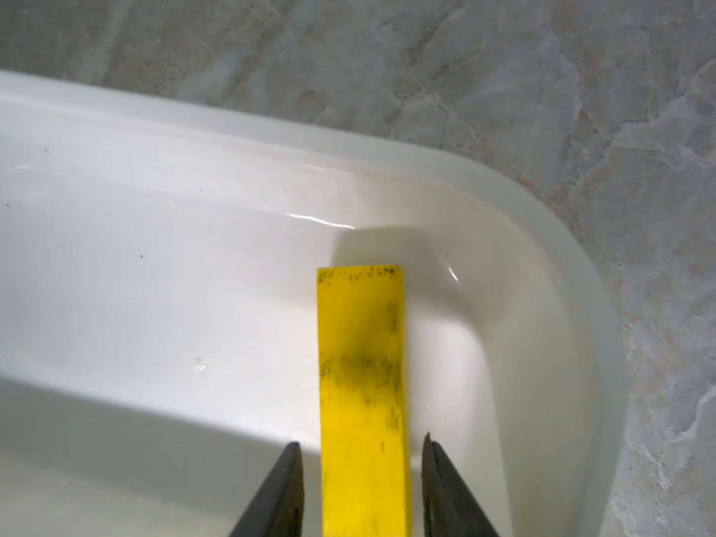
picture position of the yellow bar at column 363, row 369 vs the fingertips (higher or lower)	higher
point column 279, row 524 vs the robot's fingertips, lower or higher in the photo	lower
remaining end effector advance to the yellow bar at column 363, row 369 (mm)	21
